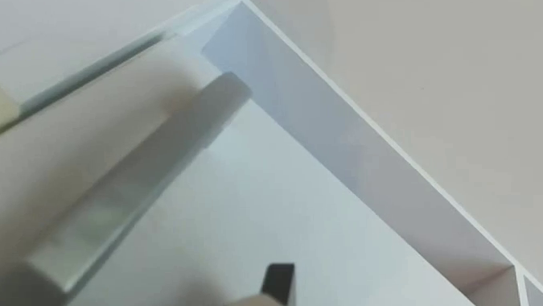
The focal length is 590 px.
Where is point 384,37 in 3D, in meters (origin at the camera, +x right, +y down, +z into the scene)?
(0.071, -0.072, 0.370)

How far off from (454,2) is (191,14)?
169 millimetres

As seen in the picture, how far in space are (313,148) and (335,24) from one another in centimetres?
7.8

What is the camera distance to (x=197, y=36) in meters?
0.321

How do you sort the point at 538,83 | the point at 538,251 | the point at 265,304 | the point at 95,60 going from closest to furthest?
1. the point at 265,304
2. the point at 95,60
3. the point at 538,83
4. the point at 538,251

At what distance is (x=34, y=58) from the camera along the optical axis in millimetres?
187

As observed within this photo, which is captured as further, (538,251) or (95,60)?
(538,251)

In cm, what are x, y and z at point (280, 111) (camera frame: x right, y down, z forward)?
(0.6, -2.5, 37.0)

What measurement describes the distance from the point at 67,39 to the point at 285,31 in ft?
0.642

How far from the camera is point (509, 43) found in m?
0.360

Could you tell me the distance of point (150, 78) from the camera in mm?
211

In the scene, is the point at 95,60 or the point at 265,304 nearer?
the point at 265,304

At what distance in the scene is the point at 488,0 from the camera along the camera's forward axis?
355 mm

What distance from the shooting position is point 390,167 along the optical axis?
1.213ft

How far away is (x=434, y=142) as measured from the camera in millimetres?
383

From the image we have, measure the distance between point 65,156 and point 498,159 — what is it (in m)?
0.300

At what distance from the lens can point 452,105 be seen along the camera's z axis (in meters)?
0.375

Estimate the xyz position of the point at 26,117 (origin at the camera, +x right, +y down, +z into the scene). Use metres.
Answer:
(-0.067, -0.009, 0.173)

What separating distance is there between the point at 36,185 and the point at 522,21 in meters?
0.303

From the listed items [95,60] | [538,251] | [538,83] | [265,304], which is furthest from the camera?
[538,251]

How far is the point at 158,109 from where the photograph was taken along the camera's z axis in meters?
0.203

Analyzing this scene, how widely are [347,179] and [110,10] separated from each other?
197mm
